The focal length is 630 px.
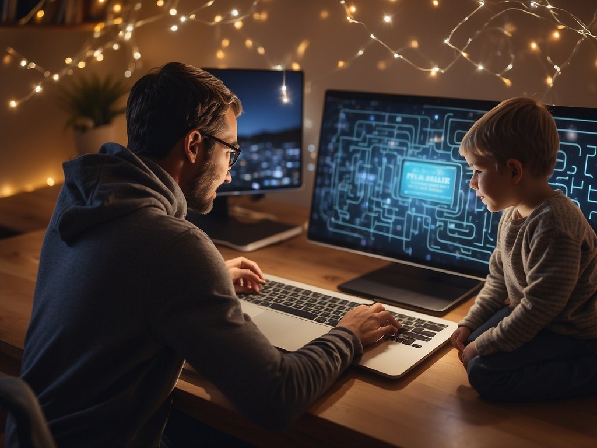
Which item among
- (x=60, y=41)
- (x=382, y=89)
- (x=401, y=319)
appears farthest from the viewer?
(x=60, y=41)

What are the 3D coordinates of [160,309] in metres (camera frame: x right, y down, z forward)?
(-0.21, 0.13, 0.93)

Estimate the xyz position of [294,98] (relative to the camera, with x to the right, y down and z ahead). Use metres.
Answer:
(-0.01, -0.36, 1.80)

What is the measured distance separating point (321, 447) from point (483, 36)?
3.88ft

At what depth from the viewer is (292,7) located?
2.02 m

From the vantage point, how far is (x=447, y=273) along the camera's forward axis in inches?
61.1

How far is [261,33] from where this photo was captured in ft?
6.90

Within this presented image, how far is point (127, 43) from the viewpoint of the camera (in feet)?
8.31

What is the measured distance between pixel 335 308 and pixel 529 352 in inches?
16.2

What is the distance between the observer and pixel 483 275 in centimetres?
139

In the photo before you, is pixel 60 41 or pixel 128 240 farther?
pixel 60 41

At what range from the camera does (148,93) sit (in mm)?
1119

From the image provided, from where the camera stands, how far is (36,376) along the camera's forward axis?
1.02 metres

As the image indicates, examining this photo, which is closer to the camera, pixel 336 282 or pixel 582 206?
pixel 582 206

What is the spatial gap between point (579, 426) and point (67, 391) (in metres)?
0.80

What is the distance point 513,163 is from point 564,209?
111 mm

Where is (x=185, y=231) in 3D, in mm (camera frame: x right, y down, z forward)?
(-175, 11, 966)

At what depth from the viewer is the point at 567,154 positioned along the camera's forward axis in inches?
50.4

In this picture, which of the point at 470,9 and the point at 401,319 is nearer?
the point at 401,319

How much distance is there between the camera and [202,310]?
3.03 feet

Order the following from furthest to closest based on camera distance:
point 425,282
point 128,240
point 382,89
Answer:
1. point 382,89
2. point 425,282
3. point 128,240

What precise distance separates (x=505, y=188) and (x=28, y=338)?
2.85 feet

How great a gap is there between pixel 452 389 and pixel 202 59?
1.61 metres
